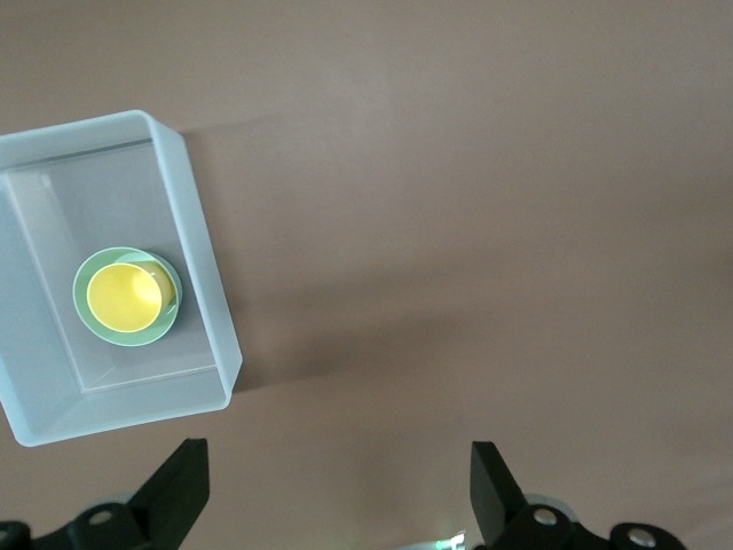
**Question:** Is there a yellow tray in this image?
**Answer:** no

**Question:** I'd like the distance from the camera to the spot at pixel (x=404, y=289).
**Answer:** 576 mm

**Question:** Find the bowl. Give the pixel, then the depth in mm.
**Answer:** (x=81, y=301), 514 mm

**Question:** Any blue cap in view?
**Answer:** no

